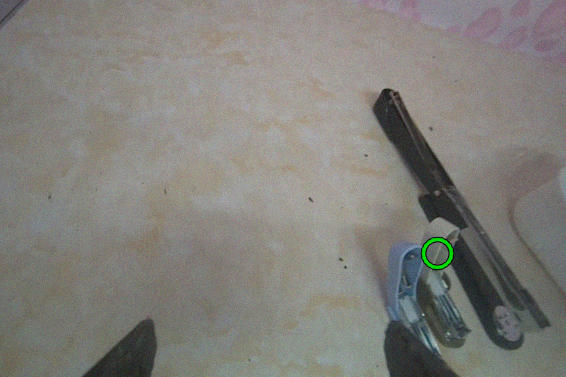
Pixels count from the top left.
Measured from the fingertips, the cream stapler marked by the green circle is 186 mm away.
